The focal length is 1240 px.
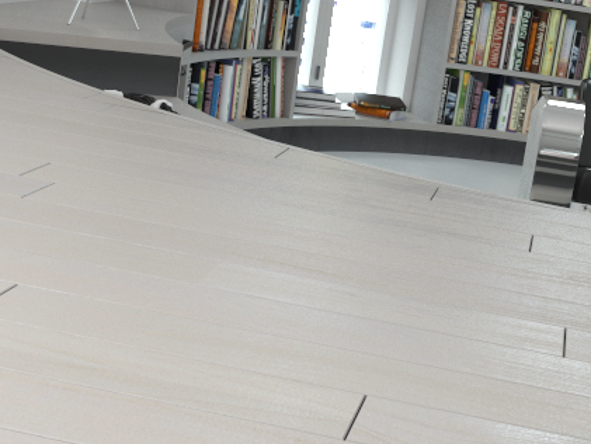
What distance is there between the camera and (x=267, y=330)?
1543mm

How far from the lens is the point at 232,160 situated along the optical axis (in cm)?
249

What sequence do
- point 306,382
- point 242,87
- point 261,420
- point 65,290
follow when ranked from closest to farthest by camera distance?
point 261,420 → point 306,382 → point 65,290 → point 242,87

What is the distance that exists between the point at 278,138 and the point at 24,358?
4.82 metres

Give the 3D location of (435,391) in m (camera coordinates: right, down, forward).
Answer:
(0.16, 0.19, 1.42)

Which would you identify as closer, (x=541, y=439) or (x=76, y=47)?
(x=541, y=439)

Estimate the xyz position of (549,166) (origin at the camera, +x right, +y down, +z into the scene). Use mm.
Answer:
(912, -199, 4414)

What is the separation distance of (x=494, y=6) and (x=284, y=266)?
5024 millimetres

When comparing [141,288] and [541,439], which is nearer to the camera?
[541,439]

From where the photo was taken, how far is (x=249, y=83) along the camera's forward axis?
235 inches

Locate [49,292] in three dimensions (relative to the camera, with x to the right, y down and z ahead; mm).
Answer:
(-304, 88, 1576)

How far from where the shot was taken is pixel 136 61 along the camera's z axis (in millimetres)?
4115

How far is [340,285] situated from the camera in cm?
177

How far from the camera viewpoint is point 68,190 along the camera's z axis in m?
2.09

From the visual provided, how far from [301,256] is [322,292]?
172 mm

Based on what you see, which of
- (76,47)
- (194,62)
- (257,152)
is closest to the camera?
(257,152)

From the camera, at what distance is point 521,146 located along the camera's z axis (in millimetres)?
6742

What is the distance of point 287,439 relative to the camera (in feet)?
4.07

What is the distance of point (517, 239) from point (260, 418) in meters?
1.00

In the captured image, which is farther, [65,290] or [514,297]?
[514,297]

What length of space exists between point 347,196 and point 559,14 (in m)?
4.59

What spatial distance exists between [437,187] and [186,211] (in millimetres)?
656

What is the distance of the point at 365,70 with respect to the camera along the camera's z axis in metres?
27.3
